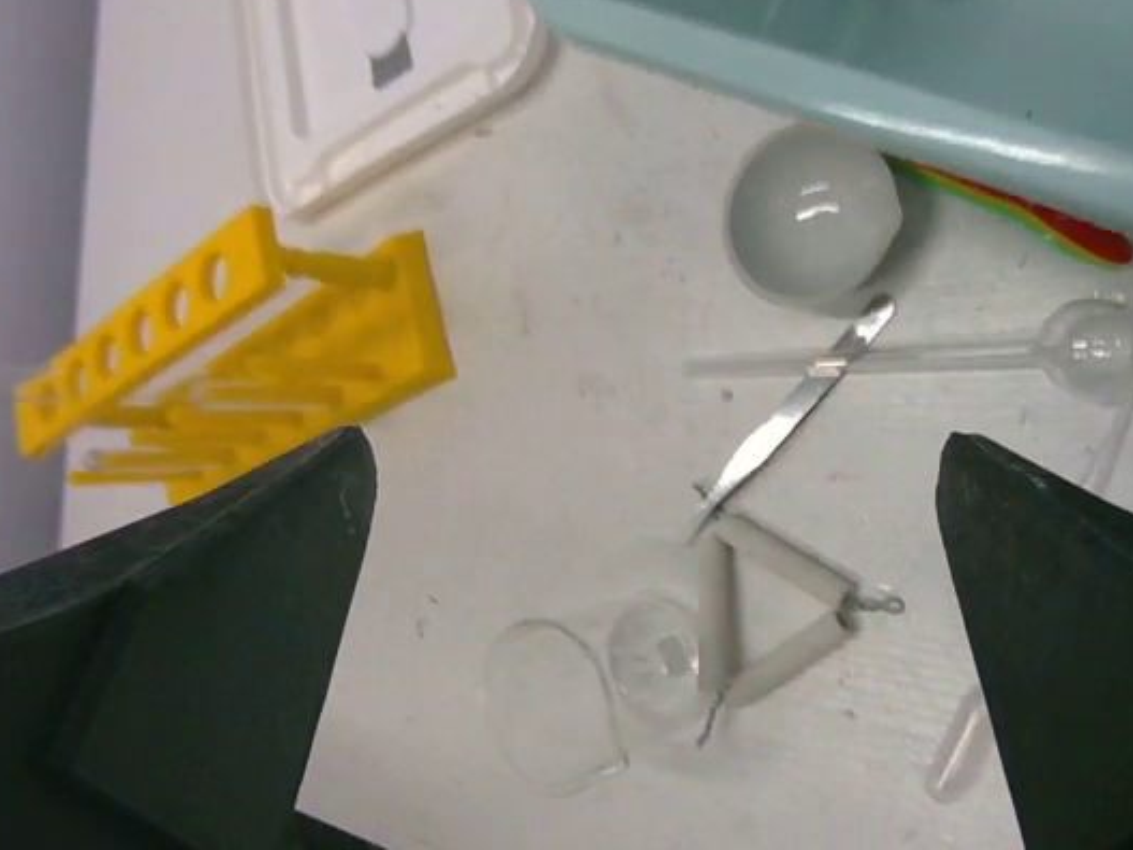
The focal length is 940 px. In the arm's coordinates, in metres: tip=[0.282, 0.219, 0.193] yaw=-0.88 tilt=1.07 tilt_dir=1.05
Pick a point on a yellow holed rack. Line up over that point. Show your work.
Yellow holed rack: at (349, 353)
Where the gripper would land: (976, 433)
Error right in the picture ≈ -0.306 m
Error up in the picture ≈ 0.036 m
Picture right, in the arm's axes = (cos(yaw), sin(yaw)) = (cos(-0.88), sin(-0.88)) = (0.637, -0.771)
Picture up, in the arm's axes = (-sin(yaw), cos(yaw)) = (0.771, 0.637)
Move = error right × picture right + error up × picture up = -0.306 × (0.637, -0.771) + 0.036 × (0.771, 0.637) = (-0.167, 0.259) m
New position = tip + move = (0.282, 0.219) + (-0.167, 0.259) = (0.115, 0.478) m
Length of the move = √((-0.167)² + 0.259²) = 0.308 m
Lined up before the move (within 0.02 m)? 0.308 ≥ 0.02, so no
